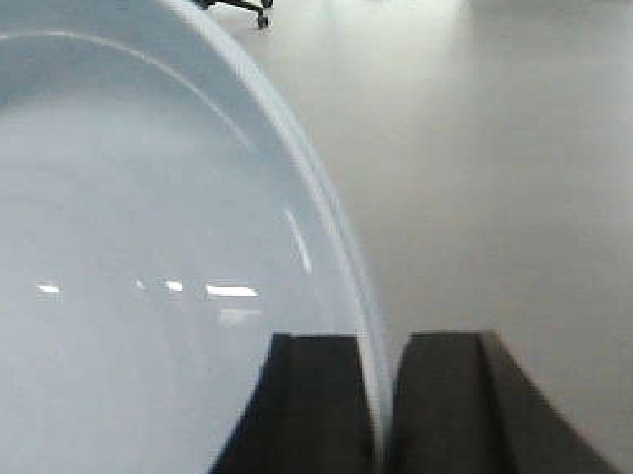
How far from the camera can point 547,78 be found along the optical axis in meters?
2.843

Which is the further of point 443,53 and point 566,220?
point 443,53

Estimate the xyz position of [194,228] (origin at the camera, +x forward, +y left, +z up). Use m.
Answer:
(0.172, 0.025, 0.002)

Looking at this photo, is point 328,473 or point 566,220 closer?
point 328,473

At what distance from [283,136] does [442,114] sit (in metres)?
2.628

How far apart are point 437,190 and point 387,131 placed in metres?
0.464

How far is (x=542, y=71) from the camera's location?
2.913 meters

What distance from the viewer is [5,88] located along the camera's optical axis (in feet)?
0.580

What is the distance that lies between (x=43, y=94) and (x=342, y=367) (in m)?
0.104

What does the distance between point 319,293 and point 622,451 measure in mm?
1376

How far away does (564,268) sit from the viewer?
184.6 centimetres

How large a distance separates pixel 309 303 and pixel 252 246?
2.0cm

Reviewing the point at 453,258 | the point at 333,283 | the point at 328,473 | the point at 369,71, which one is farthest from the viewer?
the point at 369,71

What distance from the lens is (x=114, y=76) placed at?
0.563 ft

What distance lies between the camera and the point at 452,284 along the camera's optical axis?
1855 mm

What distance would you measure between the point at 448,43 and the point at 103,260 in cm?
330.7

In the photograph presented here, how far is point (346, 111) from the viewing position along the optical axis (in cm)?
284.2

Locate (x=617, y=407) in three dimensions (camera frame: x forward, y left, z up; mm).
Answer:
(1462, -538, -304)

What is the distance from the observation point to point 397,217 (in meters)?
2.151

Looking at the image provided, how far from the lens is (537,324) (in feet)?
5.549

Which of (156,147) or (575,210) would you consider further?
(575,210)

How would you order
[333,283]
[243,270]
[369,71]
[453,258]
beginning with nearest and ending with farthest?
[333,283] < [243,270] < [453,258] < [369,71]

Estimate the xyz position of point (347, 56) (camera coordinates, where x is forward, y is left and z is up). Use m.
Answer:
(3.356, -0.130, 0.752)
